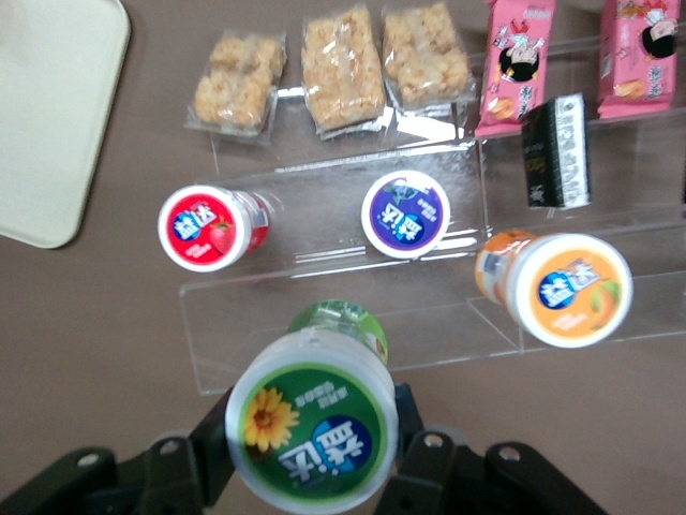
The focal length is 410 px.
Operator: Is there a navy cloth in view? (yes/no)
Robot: No.
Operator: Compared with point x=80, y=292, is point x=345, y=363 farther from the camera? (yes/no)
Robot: No.
